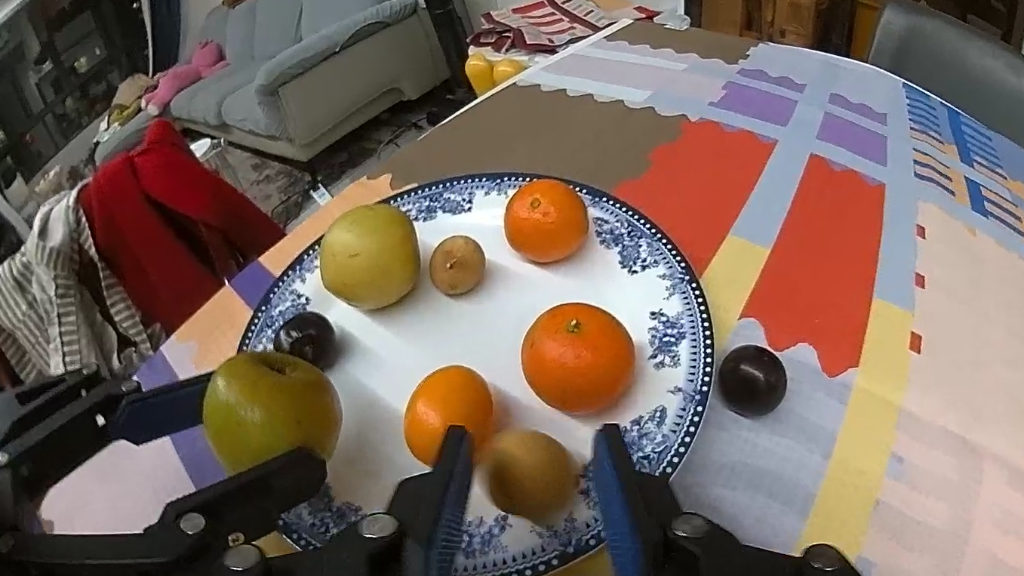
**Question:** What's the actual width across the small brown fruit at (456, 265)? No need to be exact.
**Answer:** 26 mm

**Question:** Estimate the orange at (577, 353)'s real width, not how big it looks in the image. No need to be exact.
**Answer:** 39 mm

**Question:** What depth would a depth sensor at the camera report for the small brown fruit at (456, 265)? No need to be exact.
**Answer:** 206 mm

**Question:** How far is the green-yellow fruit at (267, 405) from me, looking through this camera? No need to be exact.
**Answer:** 121 mm

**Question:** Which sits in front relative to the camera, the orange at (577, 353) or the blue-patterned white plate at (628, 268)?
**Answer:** the orange

